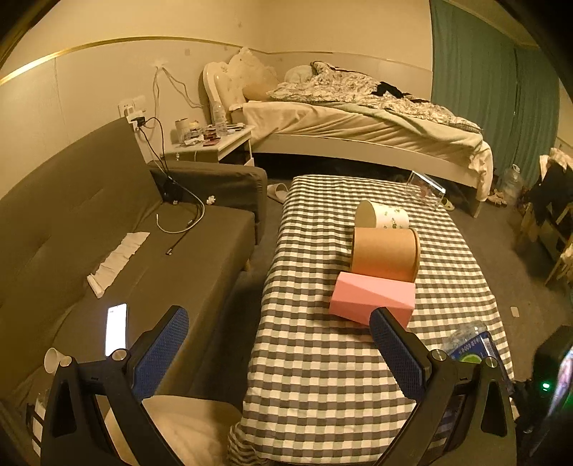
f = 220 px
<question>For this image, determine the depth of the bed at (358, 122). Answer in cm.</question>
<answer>Roughly 115.9 centimetres</answer>
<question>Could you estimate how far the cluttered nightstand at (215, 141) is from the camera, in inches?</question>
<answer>Roughly 39.8 inches</answer>
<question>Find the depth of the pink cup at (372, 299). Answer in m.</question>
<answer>Roughly 0.220 metres</answer>
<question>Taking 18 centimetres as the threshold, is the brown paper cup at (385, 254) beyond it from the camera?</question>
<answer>Yes</answer>
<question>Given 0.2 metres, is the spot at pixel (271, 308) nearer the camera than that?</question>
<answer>No</answer>
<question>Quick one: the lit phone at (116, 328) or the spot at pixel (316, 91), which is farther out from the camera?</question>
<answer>The spot at pixel (316, 91)</answer>
